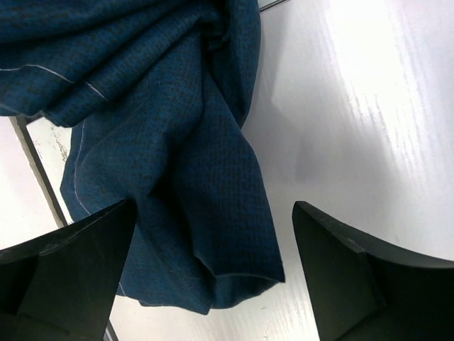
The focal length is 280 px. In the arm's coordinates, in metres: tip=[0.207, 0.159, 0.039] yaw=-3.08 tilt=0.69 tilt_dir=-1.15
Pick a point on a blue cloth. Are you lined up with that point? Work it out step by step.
Blue cloth: at (150, 78)
Going straight down, the gripper lands at: (228, 191)
Gap right in the picture ≈ -0.018 m
Gap up in the picture ≈ 0.063 m
Picture right, in the arm's axes = (cos(yaw), sin(yaw)) = (cos(-3.08), sin(-3.08)) = (-0.998, -0.062)
Picture up, in the arm's axes = (-sin(yaw), cos(yaw)) = (0.062, -0.998)
Move = gap right * picture right + gap up * picture up = -0.018 * (-0.998, -0.062) + 0.063 * (0.062, -0.998) = (0.022, -0.062) m
Target = tip + move = (0.207, 0.159) + (0.022, -0.062) = (0.229, 0.097) m
Distance to move = sqrt(0.022^2 + (-0.062)^2) = 0.066 m
Lined up (within 0.02 m)? 0.066 >= 0.02, so no
